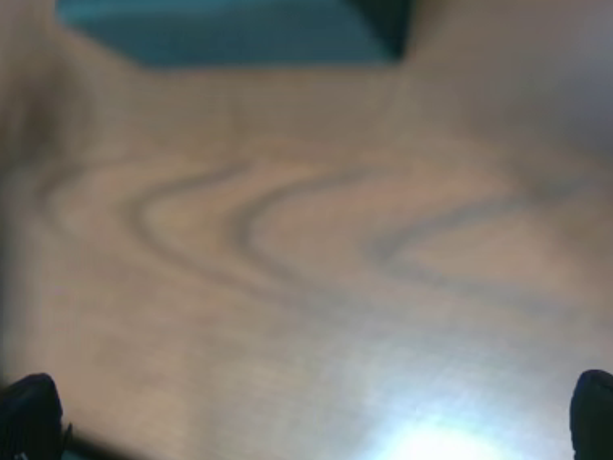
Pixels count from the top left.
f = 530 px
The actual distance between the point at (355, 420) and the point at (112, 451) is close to 18.4 cm.
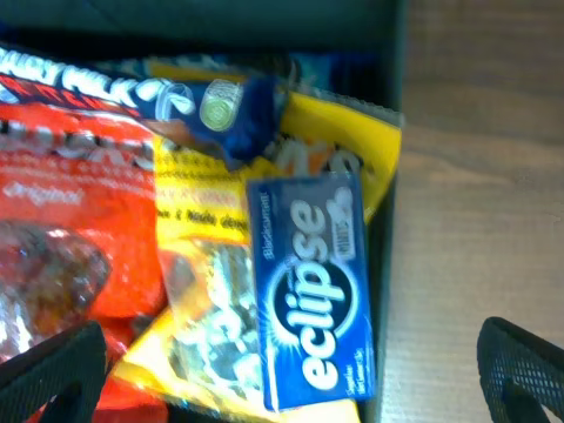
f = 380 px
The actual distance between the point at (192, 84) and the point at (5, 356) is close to 12.4 cm.
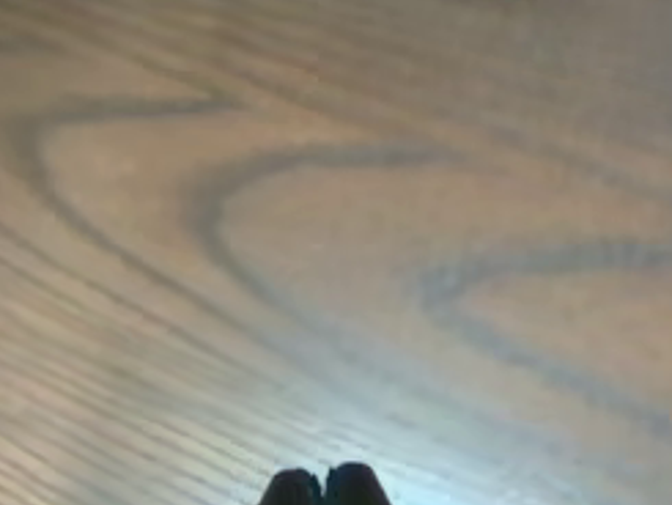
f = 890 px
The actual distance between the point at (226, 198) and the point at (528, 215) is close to 11.4 cm.
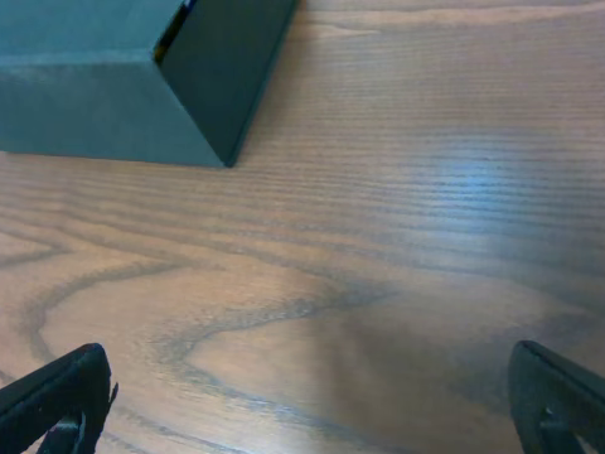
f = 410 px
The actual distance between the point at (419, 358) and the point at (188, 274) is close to 12.5 cm.
